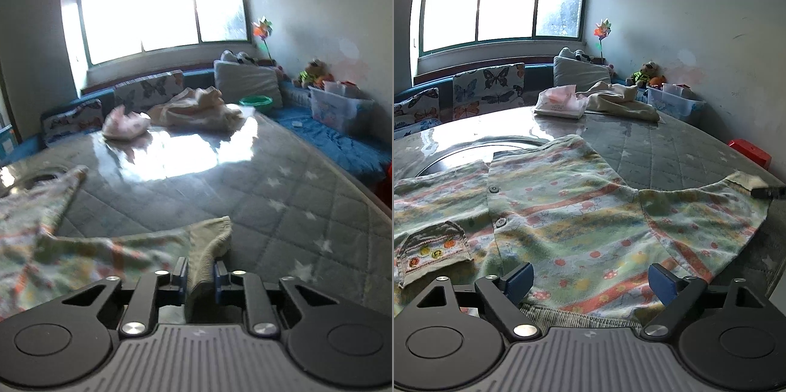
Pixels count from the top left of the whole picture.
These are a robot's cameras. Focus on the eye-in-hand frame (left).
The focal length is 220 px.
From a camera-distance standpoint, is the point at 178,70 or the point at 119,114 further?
the point at 178,70

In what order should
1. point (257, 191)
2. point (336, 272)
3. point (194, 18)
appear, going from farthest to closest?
1. point (194, 18)
2. point (257, 191)
3. point (336, 272)

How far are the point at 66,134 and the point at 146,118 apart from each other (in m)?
1.573

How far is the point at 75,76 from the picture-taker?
1.764m

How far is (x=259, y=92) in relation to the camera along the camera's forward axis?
1.781m

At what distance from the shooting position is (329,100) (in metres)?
1.190

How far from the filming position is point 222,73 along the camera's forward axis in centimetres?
177.7

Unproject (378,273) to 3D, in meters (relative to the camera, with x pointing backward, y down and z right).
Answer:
(-0.150, 0.070, 0.172)

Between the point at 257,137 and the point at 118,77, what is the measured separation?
242.6cm

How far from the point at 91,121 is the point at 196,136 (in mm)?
1650

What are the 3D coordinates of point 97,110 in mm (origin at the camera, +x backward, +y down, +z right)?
(-1735, -759, -855)

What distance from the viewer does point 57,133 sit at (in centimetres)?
167.0

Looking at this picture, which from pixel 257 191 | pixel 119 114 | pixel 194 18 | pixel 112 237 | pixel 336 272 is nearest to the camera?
pixel 336 272

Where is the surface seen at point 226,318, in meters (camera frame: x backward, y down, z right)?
(-0.145, 0.088, 0.022)

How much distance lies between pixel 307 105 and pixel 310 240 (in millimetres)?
1734

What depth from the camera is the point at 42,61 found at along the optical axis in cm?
149.6

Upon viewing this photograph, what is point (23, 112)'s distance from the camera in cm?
168.7

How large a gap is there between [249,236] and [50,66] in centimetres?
236.9

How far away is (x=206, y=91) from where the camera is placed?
21.26 inches

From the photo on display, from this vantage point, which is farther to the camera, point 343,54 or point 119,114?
point 343,54

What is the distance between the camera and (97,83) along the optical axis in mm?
2076

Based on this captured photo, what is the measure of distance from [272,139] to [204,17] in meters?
2.809

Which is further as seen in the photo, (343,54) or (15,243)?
(343,54)
